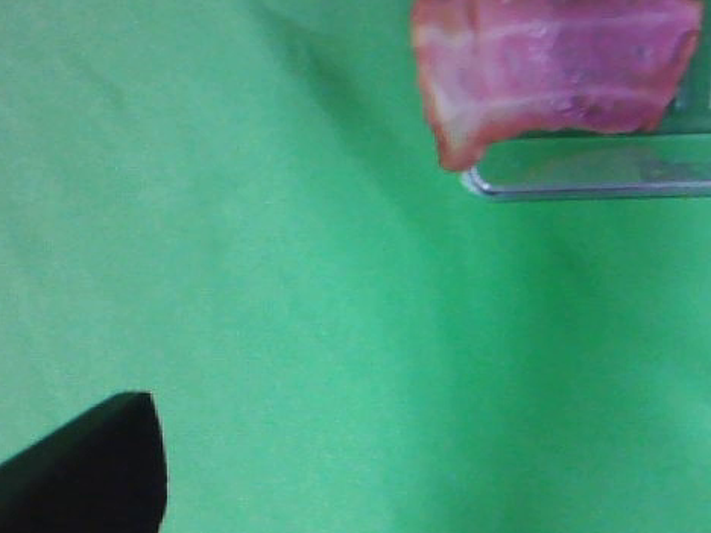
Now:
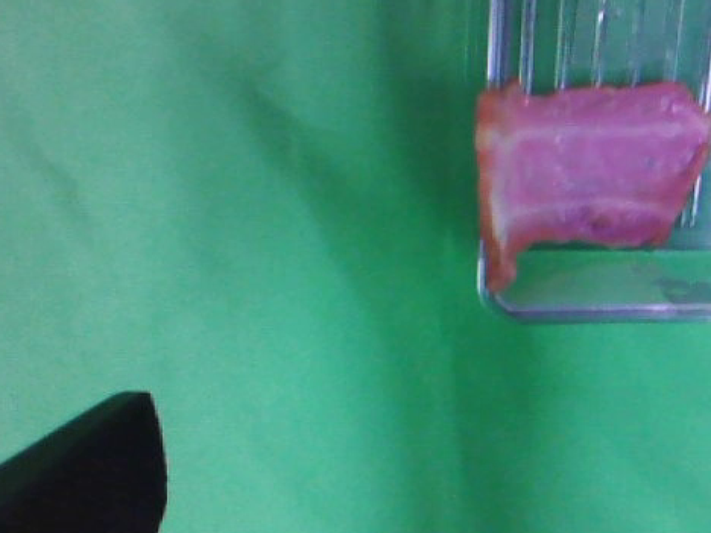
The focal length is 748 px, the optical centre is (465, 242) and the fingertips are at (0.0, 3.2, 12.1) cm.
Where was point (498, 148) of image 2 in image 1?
[441, 45]
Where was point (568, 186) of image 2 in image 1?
[558, 77]
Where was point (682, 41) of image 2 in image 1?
out of view
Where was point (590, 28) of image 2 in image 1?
out of view
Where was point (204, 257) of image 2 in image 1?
[235, 151]
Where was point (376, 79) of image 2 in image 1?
out of view
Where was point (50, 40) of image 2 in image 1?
out of view
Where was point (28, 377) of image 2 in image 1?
[99, 252]
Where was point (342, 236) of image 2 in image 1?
[354, 130]
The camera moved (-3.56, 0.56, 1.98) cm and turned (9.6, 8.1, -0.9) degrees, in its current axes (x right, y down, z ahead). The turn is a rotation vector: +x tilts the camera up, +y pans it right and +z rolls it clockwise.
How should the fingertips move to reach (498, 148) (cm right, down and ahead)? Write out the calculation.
Same point in image 1: (441, 45)
Lens distortion: small
Corrected for the turn = (441, 45) rotated by (-9.6, -8.1, 0.9) degrees = (338, 172)
Parallax in x = 338 − 498 = -160 px
Pixels from centre = 338 − 465 = -127 px
Depth = (focal length × move right − pixels from centre × move ahead) ÷ parallax = (748 × (-3.56) − (-127) × 1.98) ÷ (-160) = (-2662.88 − (-251.46)) ÷ (-160) = -2411.42 ÷ (-160) = 15.1 cm
Right of the camera = (x − centre x) × depth ÷ focal length = (498 − 465) × 15.1 ÷ 748 = 0.7 cm
Down from the camera = (y − centre y) × depth ÷ focal length = (148 − 242) × 15.1 ÷ 748 = -1.9 cm
From the fingertips = (right, down, depth) − fingertips = (0.7, -1.9, 15.1) − (0.0, 3.2, 12.1) = (0.7, -5.1, 3.0) cm
If I closed now, would that point be between the fingertips? no
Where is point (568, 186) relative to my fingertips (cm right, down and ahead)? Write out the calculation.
Same point in image 1: (558, 77)
Lens distortion: small
Corrected for the turn = (558, 77) rotated by (-9.6, -8.1, 0.9) degrees = (452, 206)
Parallax in x = 452 − 568 = -116 px
Pixels from centre = 452 − 465 = -13 px
Depth = (focal length × move right − pixels from centre × move ahead) ÷ parallax = (748 × (-3.56) − (-13) × 1.98) ÷ (-116) = (-2662.88 − (-25.74)) ÷ (-116) = -2637.14 ÷ (-116) = 22.7 cm
Right of the camera = (x − centre x) × depth ÷ focal length = (568 − 465) × 22.7 ÷ 748 = 3.1 cm
Down from the camera = (y − centre y) × depth ÷ focal length = (186 − 242) × 22.7 ÷ 748 = -1.7 cm
From the fingertips = (right, down, depth) − fingertips = (3.1, -1.7, 22.7) − (0.0, 3.2, 12.1) = (3.1, -4.9, 10.6) cm
If I closed now, would that point be between the fingertips? no
